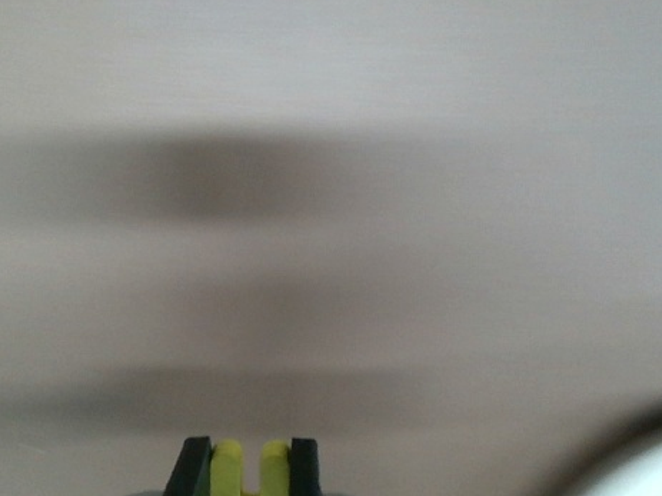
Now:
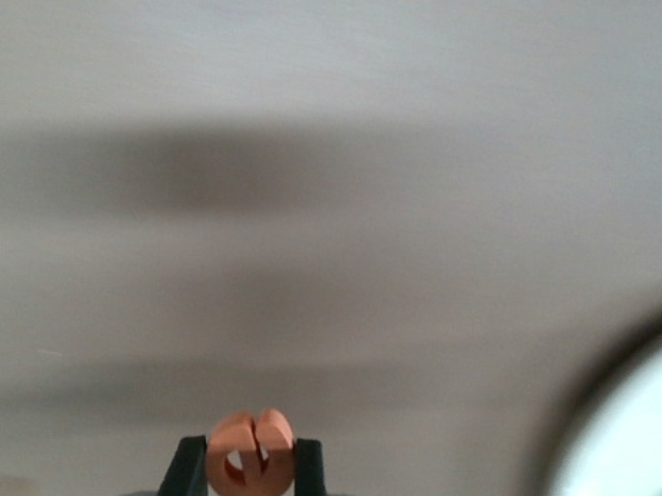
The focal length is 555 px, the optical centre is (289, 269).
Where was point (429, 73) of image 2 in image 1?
[413, 200]
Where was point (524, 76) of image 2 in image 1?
[505, 203]
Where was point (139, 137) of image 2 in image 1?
[133, 256]
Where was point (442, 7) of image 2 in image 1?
[426, 140]
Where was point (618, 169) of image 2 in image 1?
[597, 290]
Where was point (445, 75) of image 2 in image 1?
[428, 201]
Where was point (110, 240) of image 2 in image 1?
[103, 350]
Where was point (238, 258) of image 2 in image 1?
[226, 368]
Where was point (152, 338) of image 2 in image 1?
[142, 441]
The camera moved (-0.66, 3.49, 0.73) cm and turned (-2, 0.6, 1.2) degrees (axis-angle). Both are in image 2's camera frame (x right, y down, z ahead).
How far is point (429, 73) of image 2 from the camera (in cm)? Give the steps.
In image 1: (413, 200)
Lens distortion: small
Corrected for the turn = (413, 200) rotated by (2, -0.6, -1.2) degrees = (406, 178)
Disparity in y = 178 - 73 = 105 px
Pixels from centre = 178 - 269 = -91 px
Depth = (focal length · move down - pixels from centre · move ahead) / disparity = (555 · 3.49 - (-91) · 0.73) / 105 = (1936.95 - (-66.43)) / 105 = 2003.38 / 105 = 19.1 cm
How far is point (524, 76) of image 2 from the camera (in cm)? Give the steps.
In image 1: (505, 203)
Lens distortion: small
Corrected for the turn = (505, 203) rotated by (2, -0.6, -1.2) degrees = (498, 179)
Disparity in y = 179 - 76 = 103 px
Pixels from centre = 179 - 269 = -90 px
Depth = (focal length · move down - pixels from centre · move ahead) / disparity = (555 · 3.49 - (-90) · 0.73) / 103 = (1936.95 - (-65.7)) / 103 = 2002.65 / 103 = 19.4 cm
